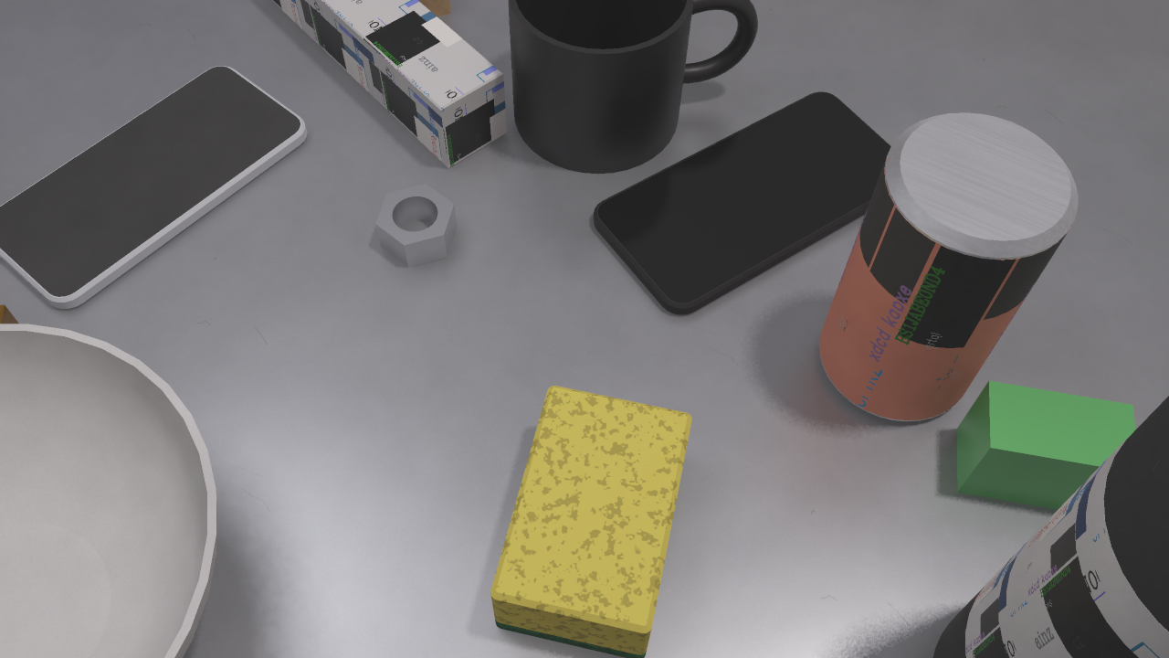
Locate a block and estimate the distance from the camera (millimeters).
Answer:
(1036,443), 401 millimeters

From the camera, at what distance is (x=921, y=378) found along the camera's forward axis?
0.417 meters

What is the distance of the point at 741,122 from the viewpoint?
1.787 feet

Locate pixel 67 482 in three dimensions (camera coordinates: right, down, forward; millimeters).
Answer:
(-204, 60, 419)

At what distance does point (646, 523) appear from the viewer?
38.6 centimetres

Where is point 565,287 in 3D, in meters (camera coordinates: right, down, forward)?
(-0.009, -0.019, 0.486)

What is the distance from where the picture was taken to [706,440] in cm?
44.4

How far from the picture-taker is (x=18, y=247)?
0.483 metres

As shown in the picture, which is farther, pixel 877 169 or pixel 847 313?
pixel 877 169

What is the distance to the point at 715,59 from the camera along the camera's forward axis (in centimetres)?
53.2

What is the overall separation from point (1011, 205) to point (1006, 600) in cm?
13.0

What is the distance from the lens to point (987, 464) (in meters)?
0.411

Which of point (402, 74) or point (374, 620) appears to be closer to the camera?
point (374, 620)

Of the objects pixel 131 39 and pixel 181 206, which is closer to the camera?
pixel 181 206

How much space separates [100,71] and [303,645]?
1.097 ft

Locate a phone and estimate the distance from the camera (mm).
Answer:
[143, 185], 504 mm

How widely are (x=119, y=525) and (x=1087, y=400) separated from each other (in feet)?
1.242

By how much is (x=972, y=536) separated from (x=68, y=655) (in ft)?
1.136

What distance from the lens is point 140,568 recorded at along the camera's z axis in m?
0.403
